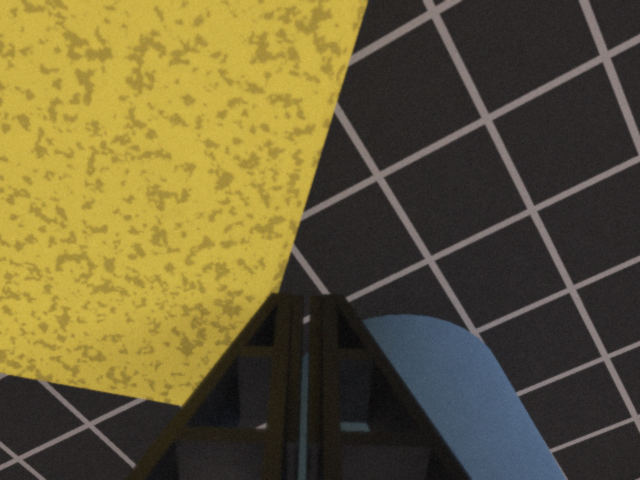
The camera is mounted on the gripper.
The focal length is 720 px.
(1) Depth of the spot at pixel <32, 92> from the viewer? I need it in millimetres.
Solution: about 105 millimetres
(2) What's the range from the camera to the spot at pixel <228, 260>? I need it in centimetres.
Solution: about 12.2 centimetres
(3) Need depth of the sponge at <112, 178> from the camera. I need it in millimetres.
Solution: about 113 millimetres
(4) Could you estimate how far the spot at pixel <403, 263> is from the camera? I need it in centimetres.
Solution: about 17.0 centimetres
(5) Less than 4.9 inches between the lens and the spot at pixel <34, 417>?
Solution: no
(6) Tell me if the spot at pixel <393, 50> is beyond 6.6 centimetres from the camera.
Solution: yes
